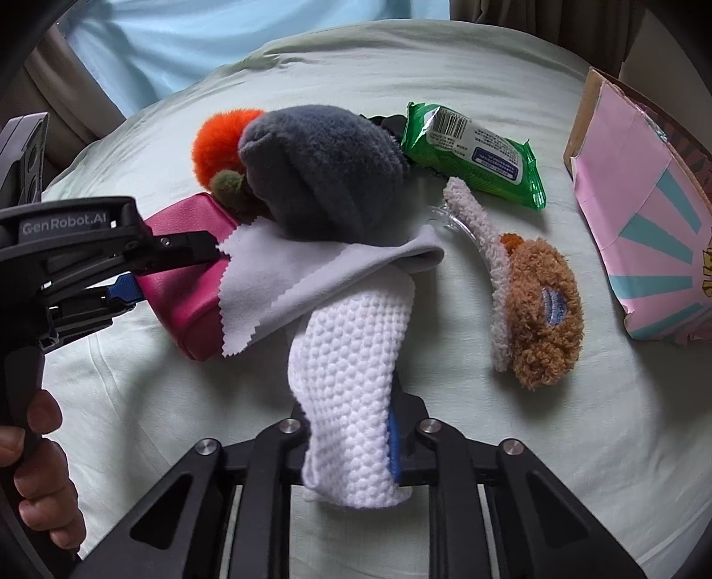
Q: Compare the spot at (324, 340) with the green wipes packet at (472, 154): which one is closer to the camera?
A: That would be the spot at (324, 340).
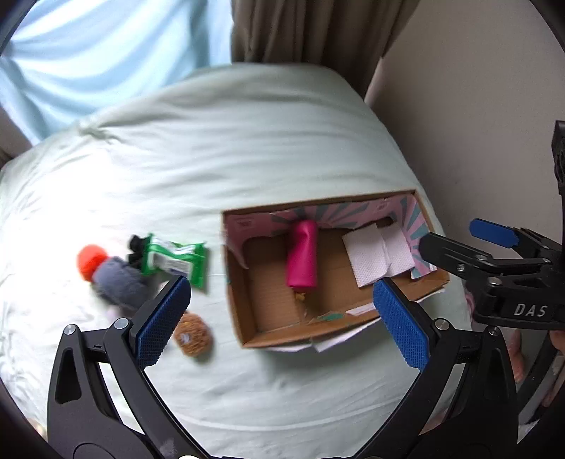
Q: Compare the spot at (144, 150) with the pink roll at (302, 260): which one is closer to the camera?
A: That would be the pink roll at (302, 260).
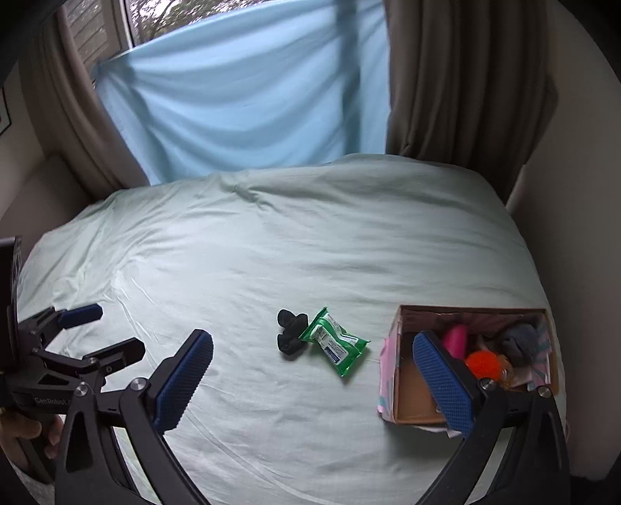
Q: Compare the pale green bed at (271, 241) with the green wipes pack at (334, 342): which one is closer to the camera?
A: That would be the green wipes pack.
